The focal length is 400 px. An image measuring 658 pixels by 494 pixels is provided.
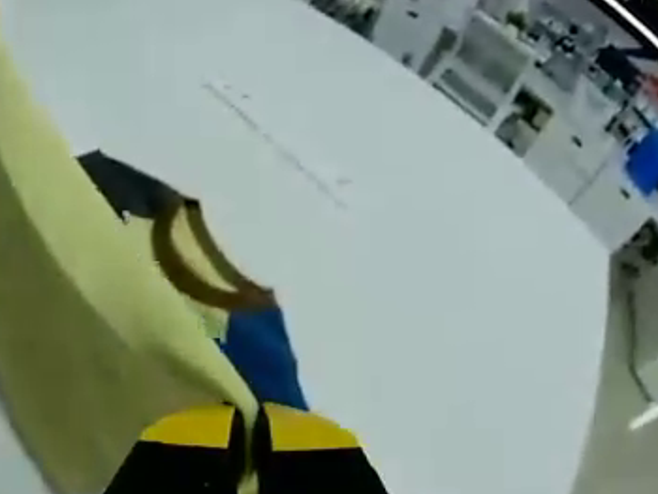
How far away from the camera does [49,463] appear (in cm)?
17.7

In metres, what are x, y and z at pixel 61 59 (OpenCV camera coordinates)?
(-0.377, -0.276, 0.435)

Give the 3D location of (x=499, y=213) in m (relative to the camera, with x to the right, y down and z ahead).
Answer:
(0.297, -0.053, 0.647)

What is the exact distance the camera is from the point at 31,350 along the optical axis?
0.155 metres

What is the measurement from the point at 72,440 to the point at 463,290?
435 mm

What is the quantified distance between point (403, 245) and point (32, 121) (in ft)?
1.336

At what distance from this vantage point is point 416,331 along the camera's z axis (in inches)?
15.73

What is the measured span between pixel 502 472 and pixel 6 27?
3.108ft

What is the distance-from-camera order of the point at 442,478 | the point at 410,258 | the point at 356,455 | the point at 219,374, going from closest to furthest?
the point at 356,455
the point at 219,374
the point at 442,478
the point at 410,258

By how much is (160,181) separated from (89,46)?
1.114 feet

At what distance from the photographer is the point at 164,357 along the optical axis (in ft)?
0.377

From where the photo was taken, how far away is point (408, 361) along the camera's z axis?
1.218ft

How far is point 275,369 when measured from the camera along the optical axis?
0.985 feet

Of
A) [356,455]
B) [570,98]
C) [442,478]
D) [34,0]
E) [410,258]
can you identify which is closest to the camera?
[356,455]

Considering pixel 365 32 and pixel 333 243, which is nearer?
pixel 333 243

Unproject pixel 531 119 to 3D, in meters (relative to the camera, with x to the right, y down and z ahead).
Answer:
(1.209, -0.696, 2.029)

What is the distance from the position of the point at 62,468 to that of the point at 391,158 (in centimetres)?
56.1

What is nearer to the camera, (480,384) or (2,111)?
(2,111)

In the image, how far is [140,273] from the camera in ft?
0.418

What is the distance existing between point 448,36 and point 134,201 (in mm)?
2181

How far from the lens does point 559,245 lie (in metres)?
0.690

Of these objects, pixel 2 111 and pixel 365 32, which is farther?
pixel 365 32

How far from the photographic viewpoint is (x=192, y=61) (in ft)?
1.837
